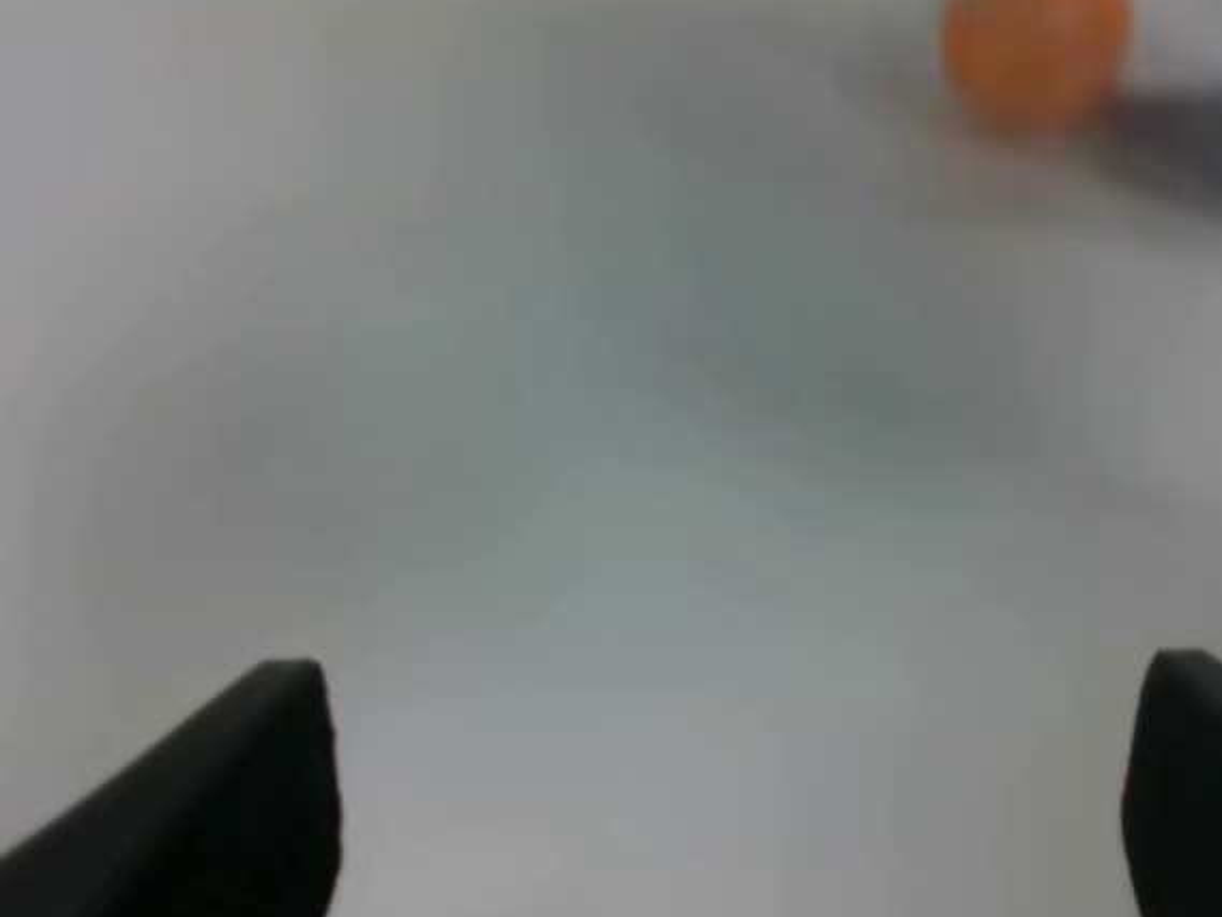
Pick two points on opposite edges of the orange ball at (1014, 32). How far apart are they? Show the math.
Actual size: about 7.6 cm
Edge pixels: (943, 32), (1130, 32)
Apparent size = 1130 - 943 = 187 px
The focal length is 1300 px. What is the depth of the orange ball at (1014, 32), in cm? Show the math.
Distance = focal length * actual size / apparent size = 1300 * 7.6 / 187 = 52.8 cm
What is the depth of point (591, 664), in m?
0.416
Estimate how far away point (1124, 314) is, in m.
0.485
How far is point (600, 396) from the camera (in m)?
0.476
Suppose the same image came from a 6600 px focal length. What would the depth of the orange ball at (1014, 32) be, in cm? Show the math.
Distance = focal length * actual size / apparent size = 6600 * 7.6 / 187 = 268.2 cm
